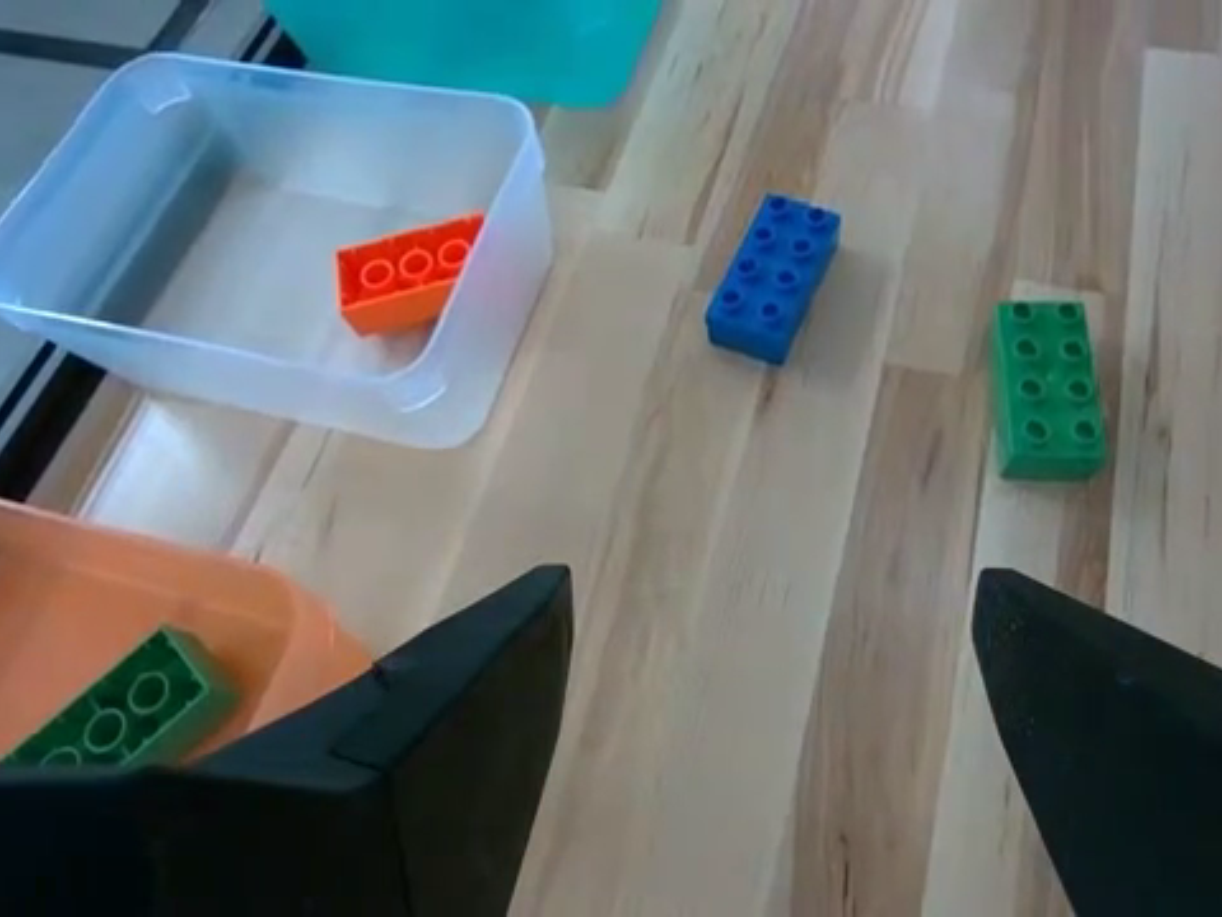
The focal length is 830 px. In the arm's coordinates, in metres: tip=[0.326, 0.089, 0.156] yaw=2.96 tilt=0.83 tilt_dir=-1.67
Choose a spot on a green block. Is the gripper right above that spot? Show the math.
Green block: at (1045, 380)
Spot straight below the gripper: (802, 768)
Gap right in the picture ≈ 0.090 m
Gap up in the picture ≈ 0.122 m
Picture right, in the arm's axes = (cos(yaw), sin(yaw)) = (cos(2.96), sin(2.96)) = (-0.984, 0.181)
Picture up, in the arm's axes = (-sin(yaw), cos(yaw)) = (-0.181, -0.984)
Move = gap right · picture right + gap up · picture up = 0.090 · (-0.984, 0.181) + 0.122 · (-0.181, -0.984) = (-0.111, -0.104) m
Target = tip + move = (0.326, 0.089) + (-0.111, -0.104) = (0.215, -0.015) m
Distance to move = √((-0.111)² + (-0.104)²) = 0.152 m
Lined up (within 0.02 m)? 0.152 ≥ 0.02, so no
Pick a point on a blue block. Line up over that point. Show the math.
Blue block: at (790, 243)
Spot straight below the gripper: (802, 768)
Gap right in the picture ≈ 0.005 m
Gap up in the picture ≈ 0.187 m
Picture right, in the arm's axes = (cos(yaw), sin(yaw)) = (cos(2.96), sin(2.96)) = (-0.984, 0.181)
Picture up, in the arm's axes = (-sin(yaw), cos(yaw)) = (-0.181, -0.984)
Move = gap right · picture right + gap up · picture up = 0.005 · (-0.984, 0.181) + 0.187 · (-0.181, -0.984) = (-0.039, -0.183) m
Target = tip + move = (0.326, 0.089) + (-0.039, -0.183) = (0.287, -0.094) m
Distance to move = √((-0.039)² + (-0.183)²) = 0.187 m
Lined up already (within 0.02 m)? 0.187 ≥ 0.02, so no
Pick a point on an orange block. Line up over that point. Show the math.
Orange block: at (398, 268)
Spot straight below the gripper: (802, 768)
Gap right in the picture ≈ -0.152 m
Gap up in the picture ≈ 0.191 m
Picture right, in the arm's axes = (cos(yaw), sin(yaw)) = (cos(2.96), sin(2.96)) = (-0.984, 0.181)
Picture up, in the arm's axes = (-sin(yaw), cos(yaw)) = (-0.181, -0.984)
Move = gap right · picture right + gap up · picture up = -0.152 · (-0.984, 0.181) + 0.191 · (-0.181, -0.984) = (0.115, -0.215) m
Target = tip + move = (0.326, 0.089) + (0.115, -0.215) = (0.441, -0.126) m
Distance to move = √(0.115² + (-0.215)²) = 0.244 m
Lined up already (within 0.02 m)? 0.244 ≥ 0.02, so no
